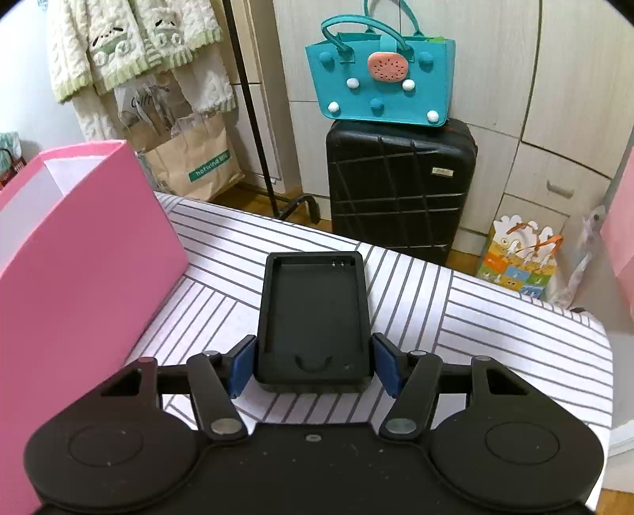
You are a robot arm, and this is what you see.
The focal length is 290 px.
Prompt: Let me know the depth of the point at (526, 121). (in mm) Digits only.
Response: 550

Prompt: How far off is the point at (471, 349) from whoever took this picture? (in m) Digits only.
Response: 0.157

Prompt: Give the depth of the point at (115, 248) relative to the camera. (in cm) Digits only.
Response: 14.5

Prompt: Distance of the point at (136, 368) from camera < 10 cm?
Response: Yes

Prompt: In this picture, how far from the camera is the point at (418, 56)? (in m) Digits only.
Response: 0.443

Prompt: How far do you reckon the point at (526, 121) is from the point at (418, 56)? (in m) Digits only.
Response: 0.372

